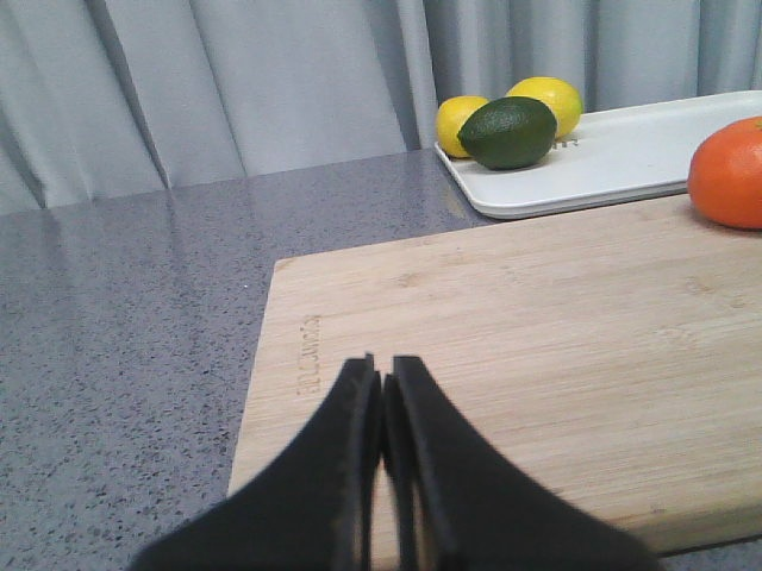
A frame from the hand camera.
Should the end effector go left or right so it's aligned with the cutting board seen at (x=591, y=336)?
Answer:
right
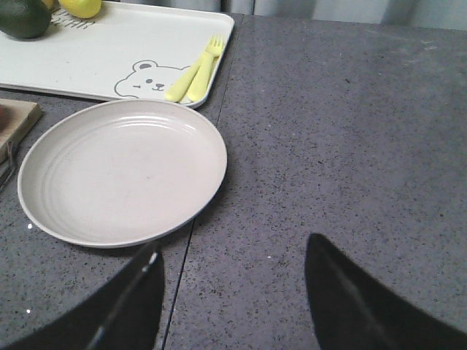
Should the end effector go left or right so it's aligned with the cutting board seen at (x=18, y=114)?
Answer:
left
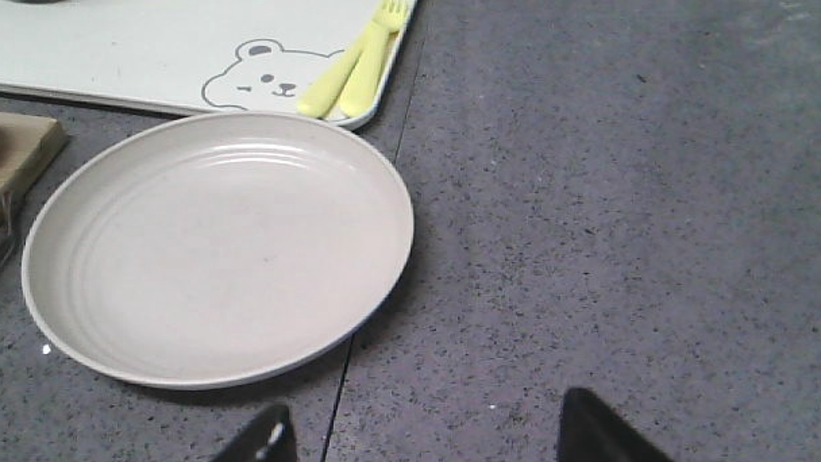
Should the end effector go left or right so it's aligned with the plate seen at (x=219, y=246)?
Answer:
left
